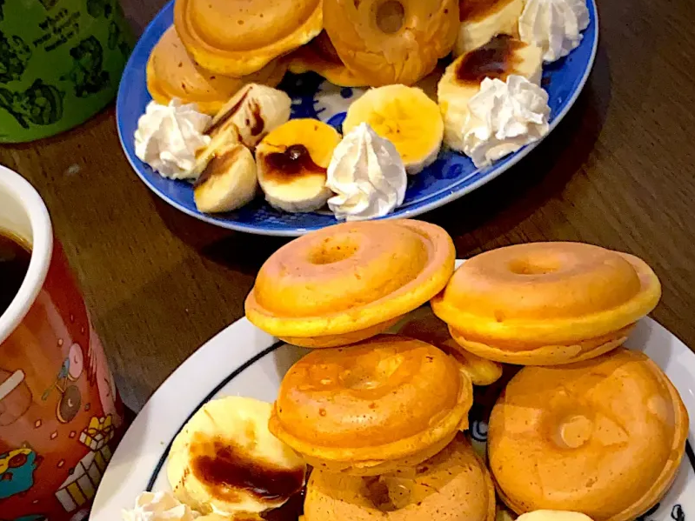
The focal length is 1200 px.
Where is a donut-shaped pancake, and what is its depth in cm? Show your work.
Location: (547, 302)
Edges: (434, 310), (658, 292)
Size in the image = sqrt((658 - 434)^2 + (310 - 292)^2) = 225 px
Actual size ≈ 6.9 cm
Depth = focal length * actual size / size in the image = 1200 * 6.9 / 225 = 36.8 cm
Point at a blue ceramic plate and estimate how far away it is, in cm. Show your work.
Location: (337, 100)
Edges: (143, 180), (598, 27)
Size in the image = sqrt((598 - 143)^2 + (180 - 27)^2) = 480 px
Actual size ≈ 20.2 cm
Depth = focal length * actual size / size in the image = 1200 * 20.2 / 480 = 50.5 cm
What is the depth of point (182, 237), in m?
0.517
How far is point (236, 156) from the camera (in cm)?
48.5
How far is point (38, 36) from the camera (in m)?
0.512
